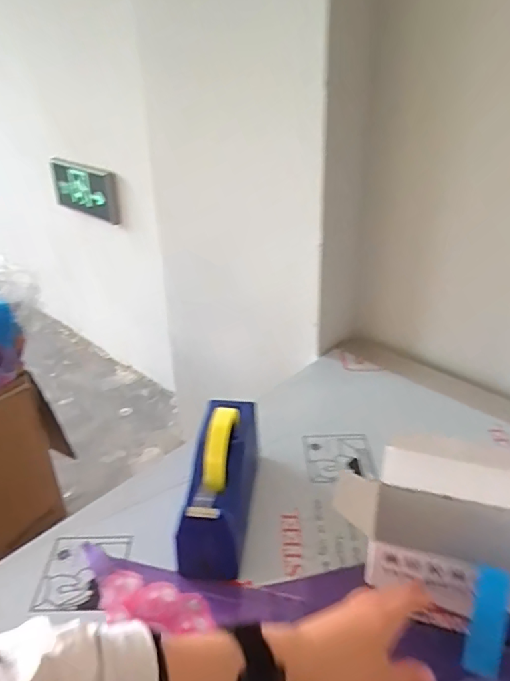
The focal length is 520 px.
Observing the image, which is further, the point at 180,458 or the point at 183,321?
the point at 183,321

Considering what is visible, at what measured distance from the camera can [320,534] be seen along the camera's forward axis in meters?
0.621

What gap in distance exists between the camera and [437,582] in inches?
19.26

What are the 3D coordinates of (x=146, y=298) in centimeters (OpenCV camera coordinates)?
(-37.4, -14.3, 179.4)

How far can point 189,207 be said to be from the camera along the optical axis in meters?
1.443

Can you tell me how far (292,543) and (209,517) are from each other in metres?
0.134

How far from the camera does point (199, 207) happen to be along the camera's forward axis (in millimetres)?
1441

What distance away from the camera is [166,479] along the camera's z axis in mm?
694

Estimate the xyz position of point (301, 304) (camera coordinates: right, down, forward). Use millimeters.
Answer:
(165, -130, 1864)

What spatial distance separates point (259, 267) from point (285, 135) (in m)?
0.560

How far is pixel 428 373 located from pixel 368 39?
0.574 meters

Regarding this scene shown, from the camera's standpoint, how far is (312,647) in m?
0.379

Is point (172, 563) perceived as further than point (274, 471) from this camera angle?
No

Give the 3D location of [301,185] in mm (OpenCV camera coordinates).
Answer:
(126, -423, 1418)

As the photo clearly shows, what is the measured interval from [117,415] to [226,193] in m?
0.710

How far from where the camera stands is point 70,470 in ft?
4.476

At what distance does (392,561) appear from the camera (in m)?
0.493

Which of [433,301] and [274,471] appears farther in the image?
[433,301]

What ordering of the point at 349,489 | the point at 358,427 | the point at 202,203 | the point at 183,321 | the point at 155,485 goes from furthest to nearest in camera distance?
the point at 183,321 > the point at 202,203 > the point at 358,427 > the point at 155,485 > the point at 349,489

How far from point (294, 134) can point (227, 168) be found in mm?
192

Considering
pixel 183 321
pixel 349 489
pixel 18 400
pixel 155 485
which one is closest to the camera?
pixel 349 489

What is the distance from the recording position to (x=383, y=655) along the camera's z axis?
1.289ft

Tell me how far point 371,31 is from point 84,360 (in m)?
1.344
